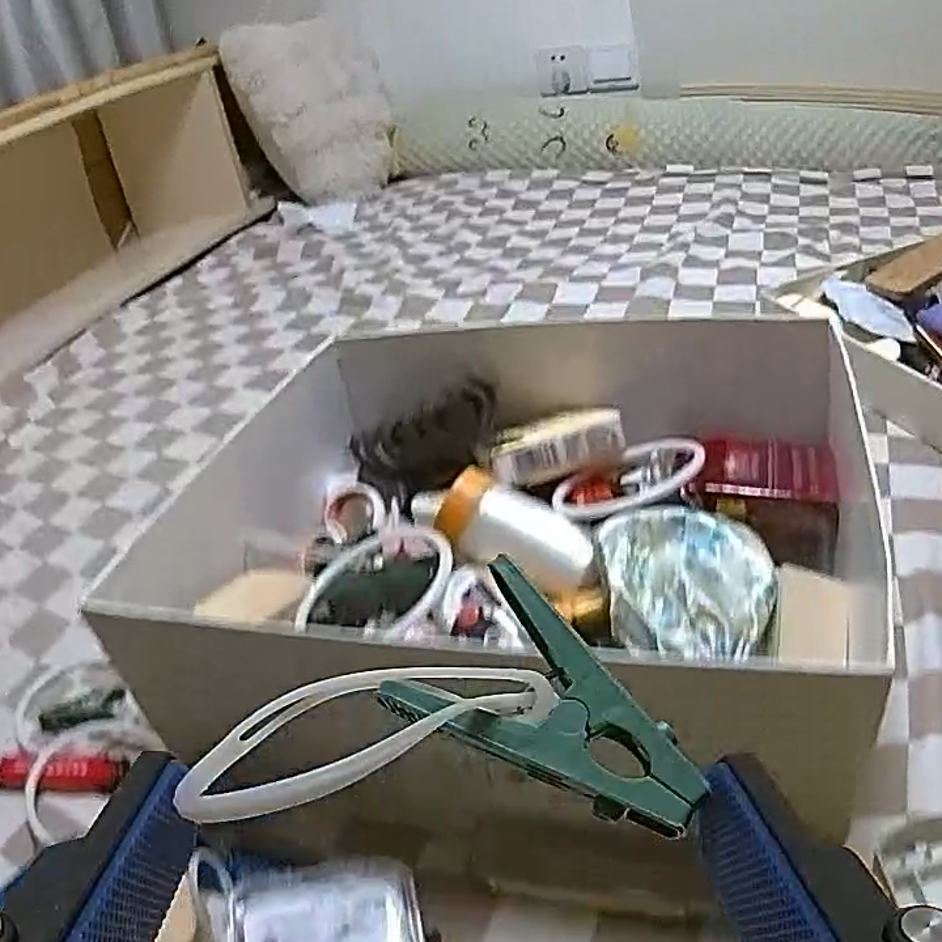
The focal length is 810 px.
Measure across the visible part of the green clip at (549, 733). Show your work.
Actual span ≈ 2.1 cm
Opposite edges: (516, 765), (611, 676)
Span in the image = √((611 − 516)² + (765 − 676)²) = 130 px
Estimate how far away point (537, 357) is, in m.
0.458
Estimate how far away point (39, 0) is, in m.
0.973
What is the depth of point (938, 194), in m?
0.833
